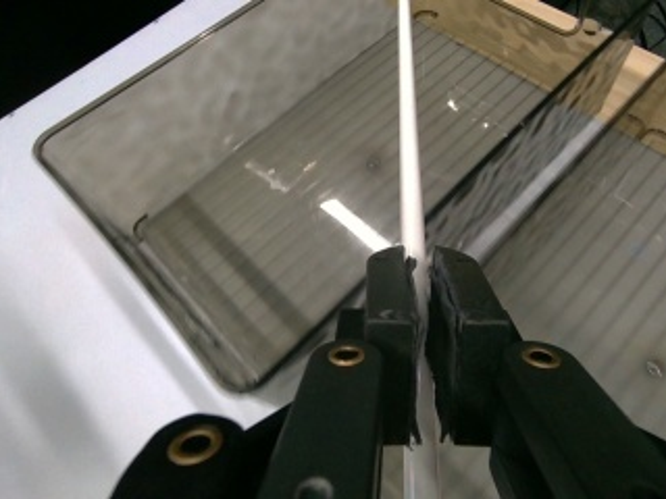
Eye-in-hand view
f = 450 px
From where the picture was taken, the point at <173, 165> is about 10.5 inches away.
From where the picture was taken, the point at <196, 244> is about 10.5 inches away.
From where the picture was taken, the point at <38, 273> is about 10.9 inches away.
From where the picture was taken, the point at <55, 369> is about 9.7 inches away.
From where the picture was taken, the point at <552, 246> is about 8.9 inches away.
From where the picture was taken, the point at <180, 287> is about 10.0 inches away.
